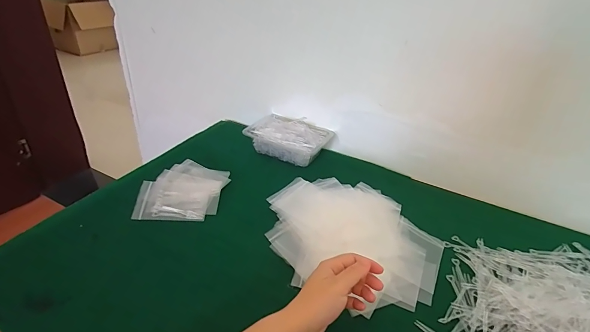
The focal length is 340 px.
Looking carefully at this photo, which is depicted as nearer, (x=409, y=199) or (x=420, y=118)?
(x=409, y=199)

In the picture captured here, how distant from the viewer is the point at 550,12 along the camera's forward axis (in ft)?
1.834

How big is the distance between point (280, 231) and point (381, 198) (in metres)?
0.197

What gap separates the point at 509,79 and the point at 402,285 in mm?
426

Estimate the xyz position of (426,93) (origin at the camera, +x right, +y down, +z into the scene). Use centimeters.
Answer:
(27.2, -15.0, 70.6)

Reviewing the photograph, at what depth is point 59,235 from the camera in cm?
51.8

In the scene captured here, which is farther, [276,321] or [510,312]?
[510,312]

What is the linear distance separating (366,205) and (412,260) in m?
0.116

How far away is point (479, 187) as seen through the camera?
684 mm

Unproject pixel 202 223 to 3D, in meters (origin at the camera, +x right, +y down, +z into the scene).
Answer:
(-0.157, 0.099, 0.580)

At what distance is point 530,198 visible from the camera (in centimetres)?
65.4

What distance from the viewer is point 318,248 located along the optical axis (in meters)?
0.519

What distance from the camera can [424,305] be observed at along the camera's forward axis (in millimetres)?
470

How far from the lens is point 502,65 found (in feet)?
2.028

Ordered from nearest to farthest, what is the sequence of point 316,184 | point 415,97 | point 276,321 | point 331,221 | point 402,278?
1. point 276,321
2. point 402,278
3. point 331,221
4. point 316,184
5. point 415,97

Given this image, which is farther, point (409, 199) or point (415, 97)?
point (415, 97)

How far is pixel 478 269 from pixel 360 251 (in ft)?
0.590

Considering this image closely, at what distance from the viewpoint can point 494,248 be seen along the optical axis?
0.568m

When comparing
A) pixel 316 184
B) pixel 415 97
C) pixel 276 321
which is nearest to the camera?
pixel 276 321

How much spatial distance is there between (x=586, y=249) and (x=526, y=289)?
0.207m

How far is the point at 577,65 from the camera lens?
56.8cm

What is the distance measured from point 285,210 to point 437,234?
0.266 meters

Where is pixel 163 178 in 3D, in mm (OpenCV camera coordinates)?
(-251, 24, 652)
